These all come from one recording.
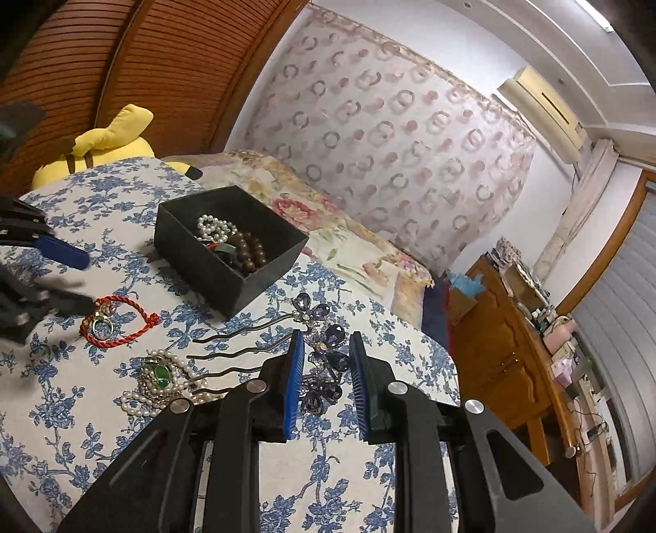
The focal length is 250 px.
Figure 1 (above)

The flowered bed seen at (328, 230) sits 1.169 metres from the camera.
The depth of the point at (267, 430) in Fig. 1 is 0.064 metres.
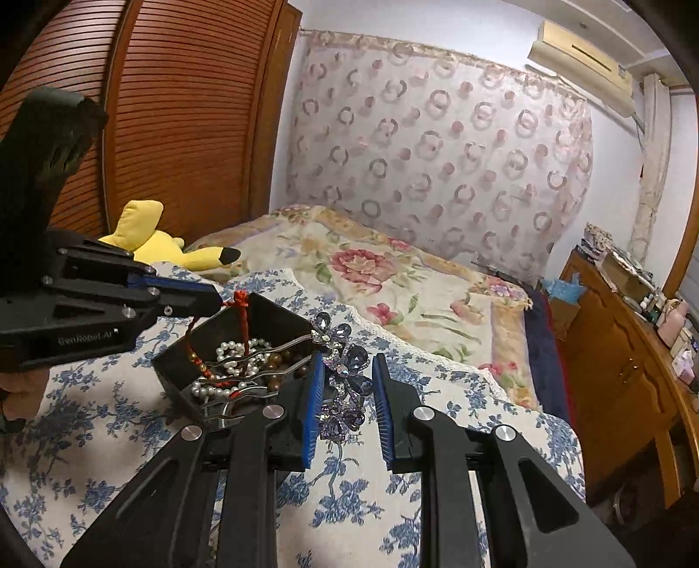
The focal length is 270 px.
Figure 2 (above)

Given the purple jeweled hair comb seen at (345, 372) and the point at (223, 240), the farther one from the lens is the point at (223, 240).
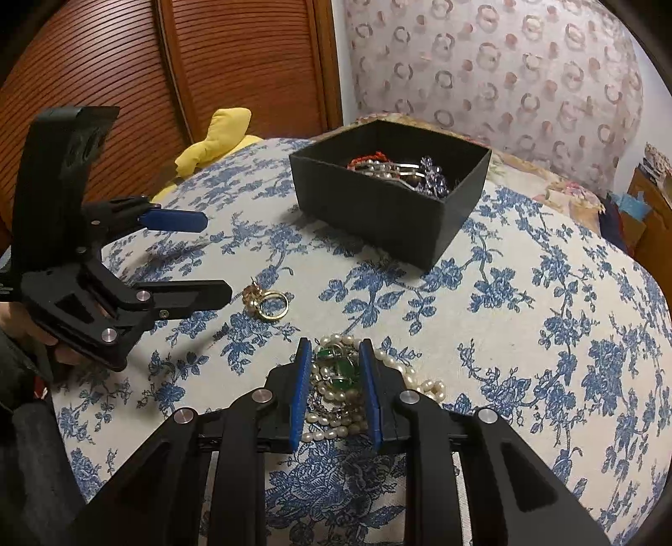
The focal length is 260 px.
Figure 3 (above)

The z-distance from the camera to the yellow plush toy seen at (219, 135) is 0.516 metres.
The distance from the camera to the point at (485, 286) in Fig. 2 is 1.108 metres.
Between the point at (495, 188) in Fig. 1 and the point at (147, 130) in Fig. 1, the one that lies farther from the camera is the point at (495, 188) in Fig. 1.
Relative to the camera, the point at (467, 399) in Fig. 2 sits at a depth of 0.260 metres.
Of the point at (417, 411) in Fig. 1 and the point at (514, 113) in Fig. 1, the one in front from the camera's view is the point at (417, 411) in Fig. 1.
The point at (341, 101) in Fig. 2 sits 1.638 metres from the camera.
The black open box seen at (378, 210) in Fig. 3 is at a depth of 0.161 metres.
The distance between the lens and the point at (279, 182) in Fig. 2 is 2.125 metres.
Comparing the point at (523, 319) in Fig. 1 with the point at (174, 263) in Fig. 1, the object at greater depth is the point at (523, 319) in Fig. 1.
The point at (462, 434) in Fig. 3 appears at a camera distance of 0.063 metres.
